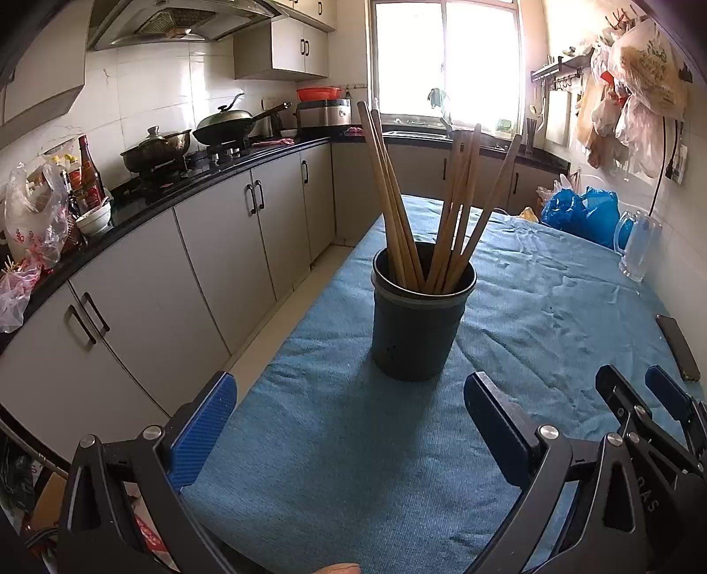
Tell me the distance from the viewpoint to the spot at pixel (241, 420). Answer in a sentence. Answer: From where the picture was taken, the spot at pixel (241, 420) is about 19.9 cm away.
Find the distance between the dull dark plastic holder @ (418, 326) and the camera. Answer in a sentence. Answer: The range from the camera to the dull dark plastic holder @ (418, 326) is 19.0 cm.
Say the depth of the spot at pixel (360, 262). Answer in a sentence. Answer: Along the camera's viewing axis, the spot at pixel (360, 262) is 38.6 cm out.
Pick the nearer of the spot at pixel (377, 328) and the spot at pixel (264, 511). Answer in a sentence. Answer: From the camera's viewpoint, the closer of the spot at pixel (377, 328) and the spot at pixel (264, 511) is the spot at pixel (264, 511).
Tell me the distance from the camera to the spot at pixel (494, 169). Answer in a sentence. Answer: Relative to the camera, the spot at pixel (494, 169) sits at a depth of 122.9 cm.
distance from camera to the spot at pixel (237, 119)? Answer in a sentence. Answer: In this image, the depth of the spot at pixel (237, 119) is roughly 92.6 cm.
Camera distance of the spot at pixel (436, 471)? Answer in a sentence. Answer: In camera coordinates, the spot at pixel (436, 471) has a depth of 16.3 cm.
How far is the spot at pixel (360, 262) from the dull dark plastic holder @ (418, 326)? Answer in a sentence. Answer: A string stretched from the spot at pixel (360, 262) to the dull dark plastic holder @ (418, 326) would measure 21.0 cm.
